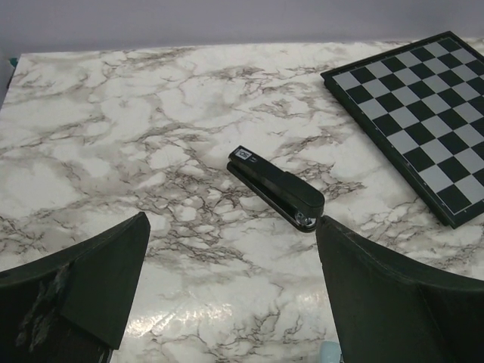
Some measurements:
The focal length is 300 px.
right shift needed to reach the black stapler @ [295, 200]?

Yes

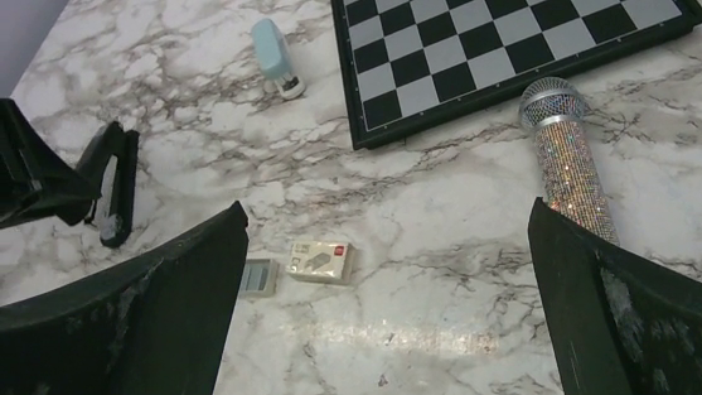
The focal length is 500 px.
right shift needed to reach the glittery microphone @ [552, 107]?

Yes

